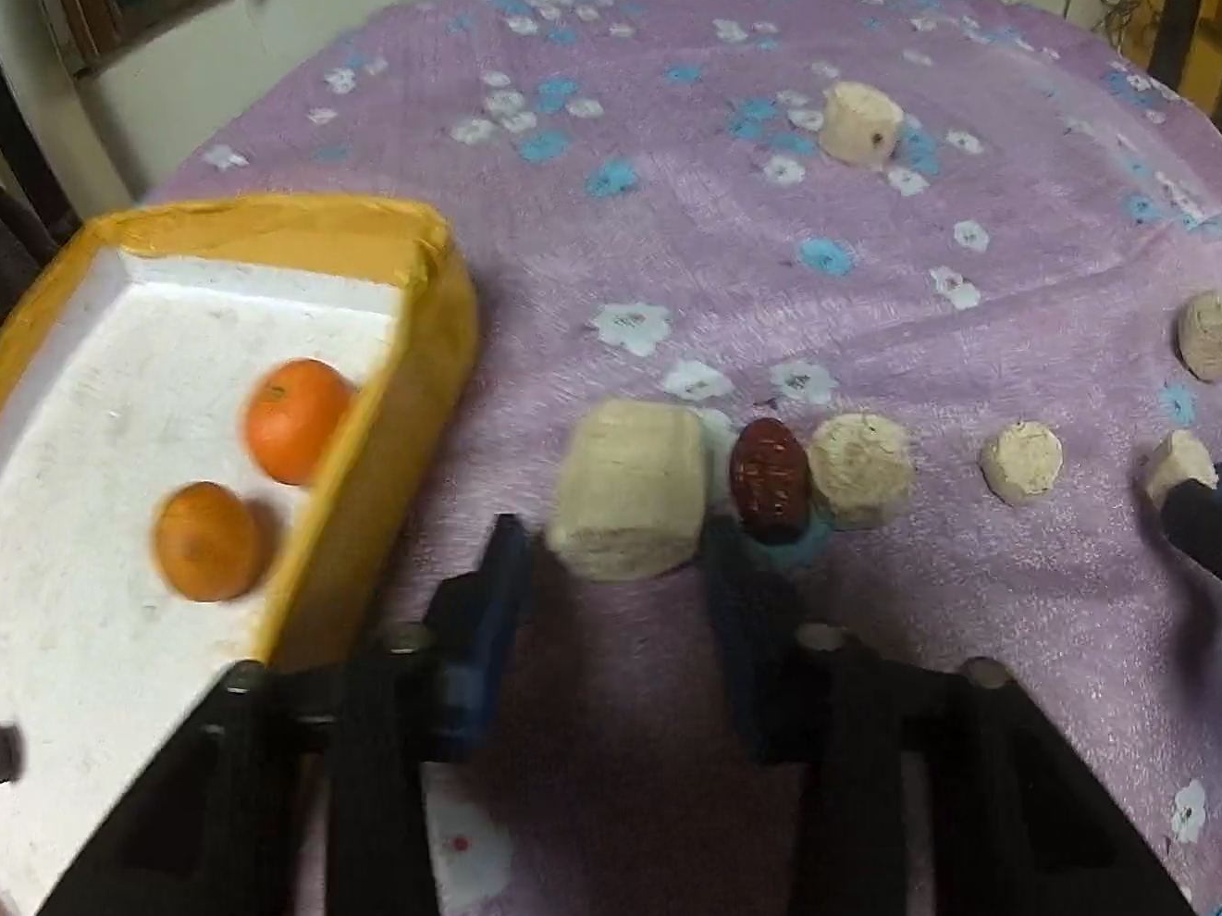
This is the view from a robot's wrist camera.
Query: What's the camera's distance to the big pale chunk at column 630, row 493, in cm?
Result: I'd say 10.8 cm.
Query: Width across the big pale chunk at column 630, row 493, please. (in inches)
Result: Around 1.2 in, I'd say.
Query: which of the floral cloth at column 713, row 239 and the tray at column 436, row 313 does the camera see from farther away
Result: The more distant is the floral cloth.
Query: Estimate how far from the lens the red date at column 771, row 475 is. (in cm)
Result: Depth: 12.1 cm.
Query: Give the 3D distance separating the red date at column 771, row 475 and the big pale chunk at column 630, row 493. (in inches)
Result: Looks like 1.3 in.
